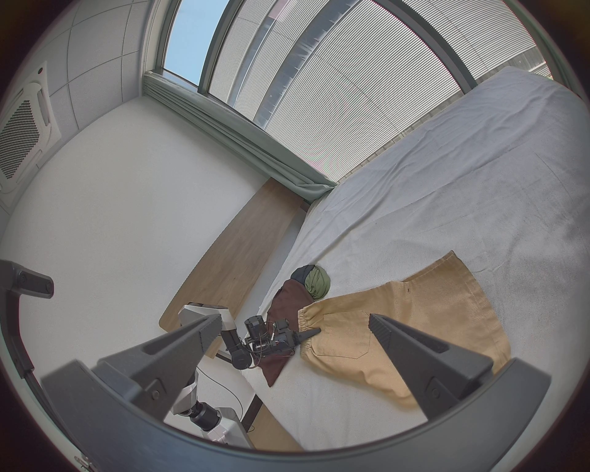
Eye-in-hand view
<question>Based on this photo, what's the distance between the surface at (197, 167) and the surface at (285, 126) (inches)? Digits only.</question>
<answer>32.2</answer>
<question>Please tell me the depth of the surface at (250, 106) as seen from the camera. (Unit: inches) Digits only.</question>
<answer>43.3</answer>
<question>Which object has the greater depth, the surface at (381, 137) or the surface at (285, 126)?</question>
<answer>surface at (285, 126)</answer>
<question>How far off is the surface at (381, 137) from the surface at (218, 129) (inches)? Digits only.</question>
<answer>54.1</answer>
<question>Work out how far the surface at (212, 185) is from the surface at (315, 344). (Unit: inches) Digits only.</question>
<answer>51.7</answer>
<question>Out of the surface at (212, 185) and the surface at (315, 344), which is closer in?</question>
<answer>surface at (315, 344)</answer>
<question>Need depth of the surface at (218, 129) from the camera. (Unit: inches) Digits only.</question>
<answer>47.1</answer>
